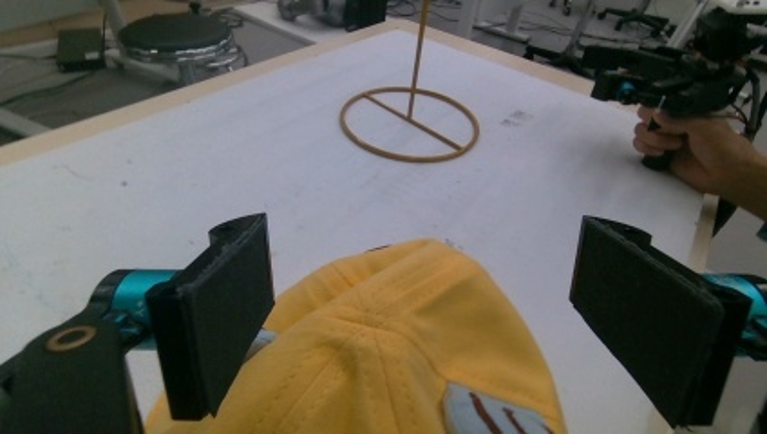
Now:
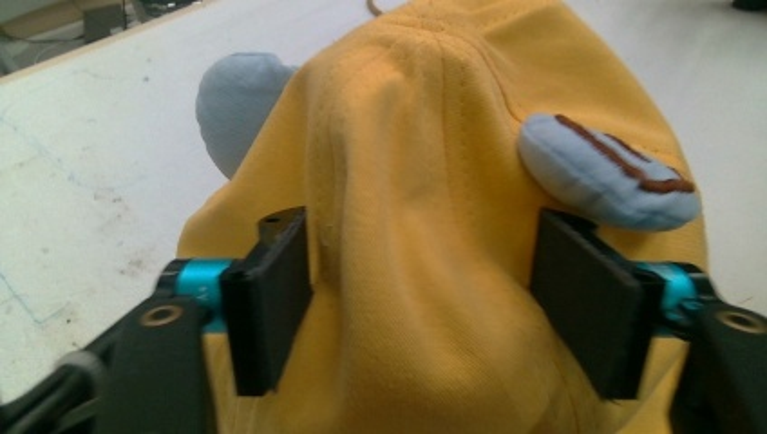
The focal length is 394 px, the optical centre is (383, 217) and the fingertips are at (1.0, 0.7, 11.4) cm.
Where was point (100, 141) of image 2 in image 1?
[72, 254]
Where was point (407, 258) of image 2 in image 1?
out of view
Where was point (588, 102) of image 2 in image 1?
[492, 351]
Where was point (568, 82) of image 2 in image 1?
[478, 336]
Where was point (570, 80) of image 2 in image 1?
[479, 335]
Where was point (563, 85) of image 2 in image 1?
[474, 339]
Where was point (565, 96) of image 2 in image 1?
[475, 348]
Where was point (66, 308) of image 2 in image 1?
out of view
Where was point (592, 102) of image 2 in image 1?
[494, 351]
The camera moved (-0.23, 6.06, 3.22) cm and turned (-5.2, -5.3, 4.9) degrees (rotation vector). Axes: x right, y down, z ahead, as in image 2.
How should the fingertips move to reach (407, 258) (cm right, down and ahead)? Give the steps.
Same point in image 1: out of view, so can't triangulate
Depth: about 8.3 cm
Right of the camera = (x - centre x) * depth / focal length = (407 - 383) * 8.3 / 394 = 0.5 cm
Down from the camera = (y - centre y) * depth / focal length = (258 - 217) * 8.3 / 394 = 0.9 cm
From the fingertips = (right, down, depth) - fingertips = (0.5, 0.9, 8.3) - (1.0, 0.7, 11.4) = (-0.5, 0.2, -3.1) cm
Between the fingers? maybe
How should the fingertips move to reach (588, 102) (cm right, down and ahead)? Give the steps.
Same point in image 1: (492, 351)
Lens distortion: small
With the camera's turn undone = (492, 351) rotated by (5.2, 5.3, -4.9) degrees = (539, 304)
Shift in y = 304 - 102 = 202 px
Pixels from centre = 304 - 217 = 87 px
Depth = (focal length * move down - pixels from centre * move ahead) / shift = (394 * 6.06 - 87 * 3.22) / 202 = (2387.64 - 280.14) / 202 = 2107.5 / 202 = 10.4 cm
Right of the camera = (x - centre x) * depth / focal length = (588 - 383) * 10.4 / 394 = 5.4 cm
Down from the camera = (y - centre y) * depth / focal length = (102 - 217) * 10.4 / 394 = -3.0 cm
From the fingertips = (right, down, depth) - fingertips = (5.4, -3.0, 10.4) - (1.0, 0.7, 11.4) = (4.4, -3.7, -1.0) cm
Between the fingers? no
